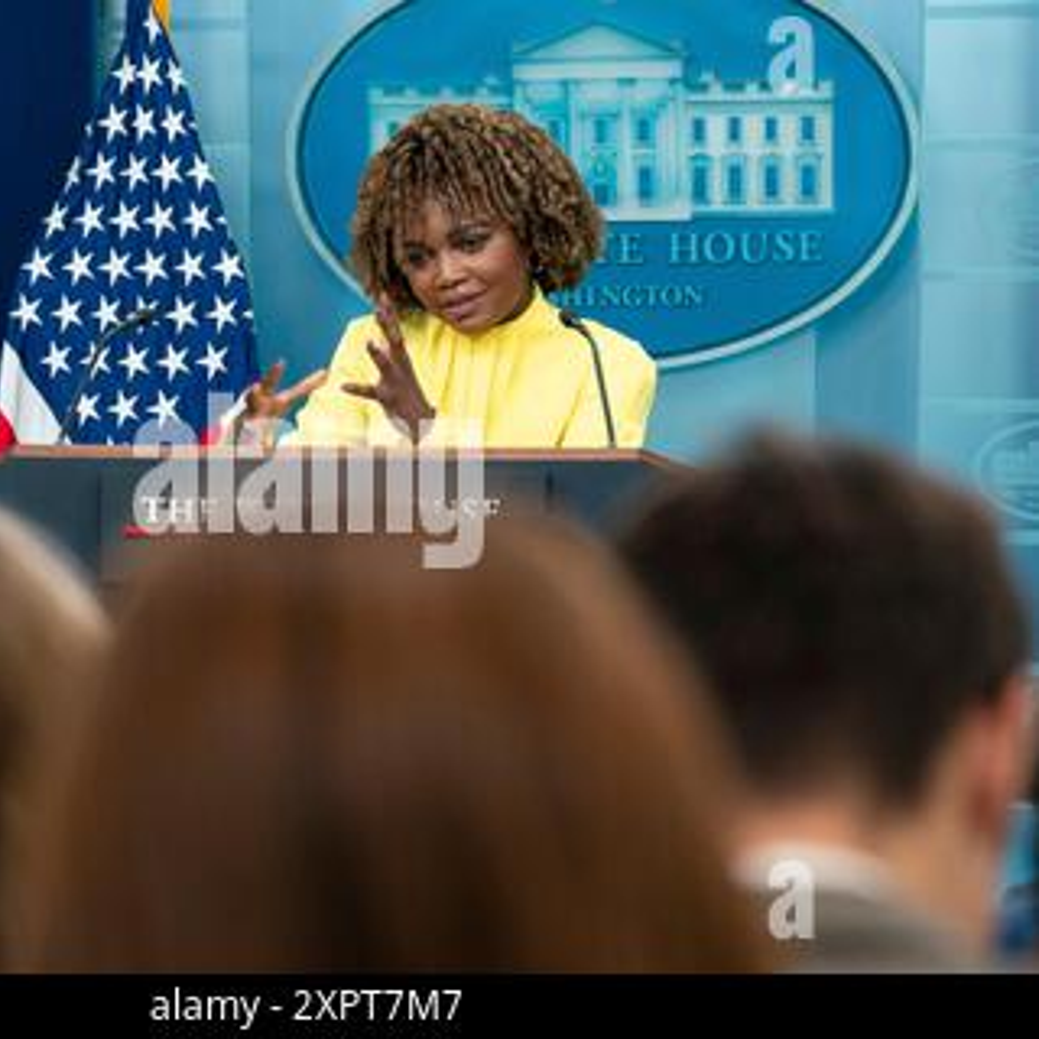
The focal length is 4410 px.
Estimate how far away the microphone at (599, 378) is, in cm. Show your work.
Edge pixels: (566, 310), (616, 448)
Physical span across the line of sight ≈ 25.8 cm
Apparent span = √((616 − 566)² + (448 − 310)²) = 147 px
Distance = focal length × physical span / apparent span = 4410 × 25.8 / 147 = 774.0 cm
